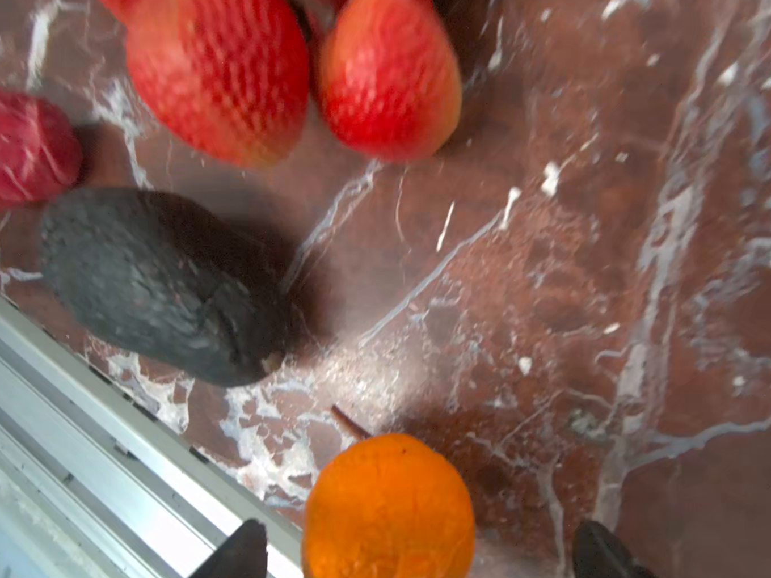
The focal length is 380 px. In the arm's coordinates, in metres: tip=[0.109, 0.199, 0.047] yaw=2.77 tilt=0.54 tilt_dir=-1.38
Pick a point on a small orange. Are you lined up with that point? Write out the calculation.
Small orange: at (386, 530)
Spot straight below the gripper: (412, 537)
Offset right in the picture ~ -0.006 m
Offset up in the picture ~ 0.002 m
Picture right, in the arm's axes = (cos(yaw), sin(yaw)) = (cos(2.77), sin(2.77)) = (-0.932, 0.363)
Picture up, in the arm's axes = (-sin(yaw), cos(yaw)) = (-0.363, -0.932)
Move = offset right * picture right + offset up * picture up = -0.006 * (-0.932, 0.363) + 0.002 * (-0.363, -0.932) = (0.005, -0.004) m
Goal = tip + move = (0.109, 0.199) + (0.005, -0.004) = (0.114, 0.195) m
Distance to move = sqrt(0.005**2 + (-0.004)**2) = 0.006 m
Lined up (within 0.02 m)? 0.006 < 0.02, so yes
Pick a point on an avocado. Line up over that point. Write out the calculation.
Avocado: at (162, 283)
Spot straight below the gripper: (412, 537)
Offset right in the picture ~ -0.072 m
Offset up in the picture ~ 0.060 m
Picture right, in the arm's axes = (cos(yaw), sin(yaw)) = (cos(2.77), sin(2.77)) = (-0.932, 0.363)
Picture up, in the arm's axes = (-sin(yaw), cos(yaw)) = (-0.363, -0.932)
Move = offset right * picture right + offset up * picture up = -0.072 * (-0.932, 0.363) + 0.060 * (-0.363, -0.932) = (0.045, -0.082) m
Goal = tip + move = (0.109, 0.199) + (0.045, -0.082) = (0.154, 0.117) m
Distance to move = sqrt(0.045**2 + (-0.082)**2) = 0.094 m
Already lined up (within 0.02 m)? 0.094 >= 0.02, so no
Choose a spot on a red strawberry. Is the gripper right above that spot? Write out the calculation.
Red strawberry: at (222, 64)
Spot straight below the gripper: (412, 537)
Offset right in the picture ~ -0.028 m
Offset up in the picture ~ 0.096 m
Picture right, in the arm's axes = (cos(yaw), sin(yaw)) = (cos(2.77), sin(2.77)) = (-0.932, 0.363)
Picture up, in the arm's axes = (-sin(yaw), cos(yaw)) = (-0.363, -0.932)
Move = offset right * picture right + offset up * picture up = -0.028 * (-0.932, 0.363) + 0.096 * (-0.363, -0.932) = (-0.009, -0.100) m
Goal = tip + move = (0.109, 0.199) + (-0.009, -0.100) = (0.100, 0.099) m
Distance to move = sqrt((-0.009)**2 + (-0.100)**2) = 0.100 m
Lined up (within 0.02 m)? 0.100 >= 0.02, so no
